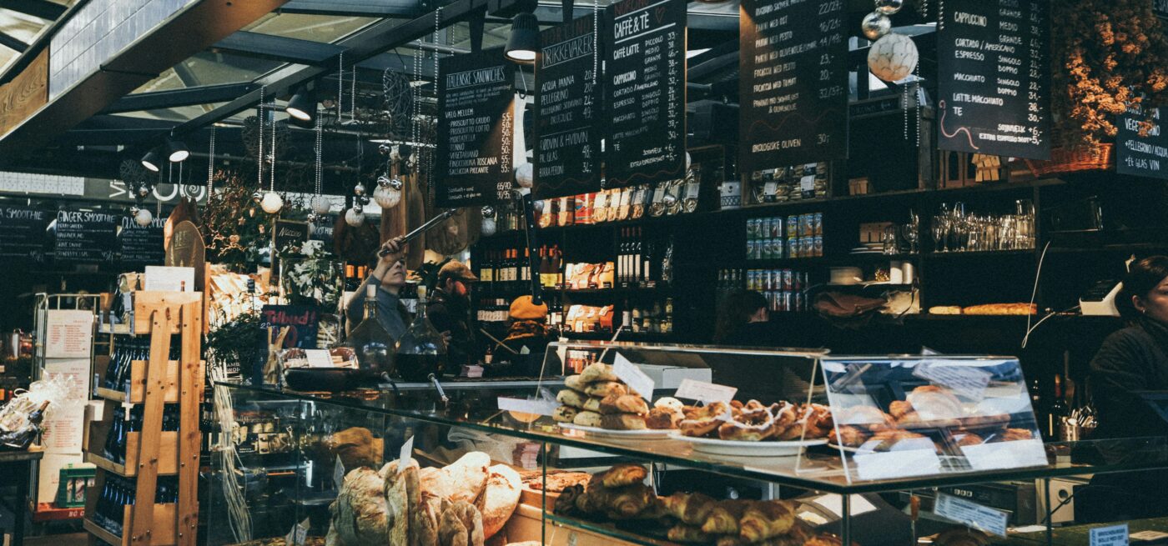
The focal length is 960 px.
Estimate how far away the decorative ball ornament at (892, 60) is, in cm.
347.9
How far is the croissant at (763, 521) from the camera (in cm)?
194.2
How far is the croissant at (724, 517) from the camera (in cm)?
199.9
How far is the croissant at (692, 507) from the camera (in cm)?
208.4
